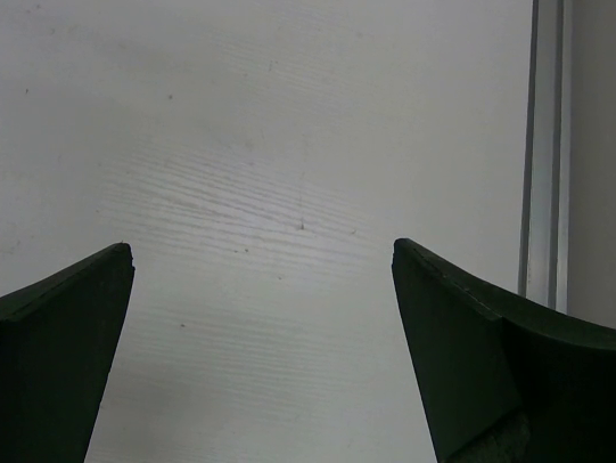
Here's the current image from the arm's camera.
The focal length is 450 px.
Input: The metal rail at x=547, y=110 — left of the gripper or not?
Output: no
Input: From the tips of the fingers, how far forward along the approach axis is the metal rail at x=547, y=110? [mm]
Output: Close to 230 millimetres.
